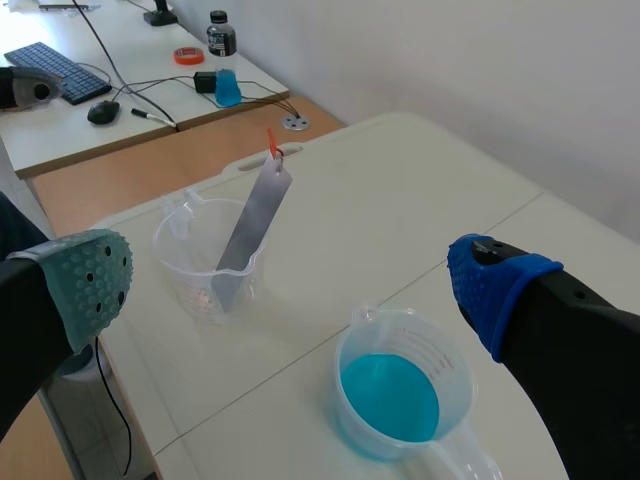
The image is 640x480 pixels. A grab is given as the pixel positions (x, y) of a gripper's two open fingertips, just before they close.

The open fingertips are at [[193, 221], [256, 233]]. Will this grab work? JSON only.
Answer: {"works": false, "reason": "too_narrow"}

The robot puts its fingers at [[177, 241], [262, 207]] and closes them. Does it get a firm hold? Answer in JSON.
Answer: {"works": false, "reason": "too_narrow"}

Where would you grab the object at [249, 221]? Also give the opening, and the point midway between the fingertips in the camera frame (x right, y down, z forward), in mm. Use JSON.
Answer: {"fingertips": [[241, 189], [300, 191]], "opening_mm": 48, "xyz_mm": [-45, -38, 318]}

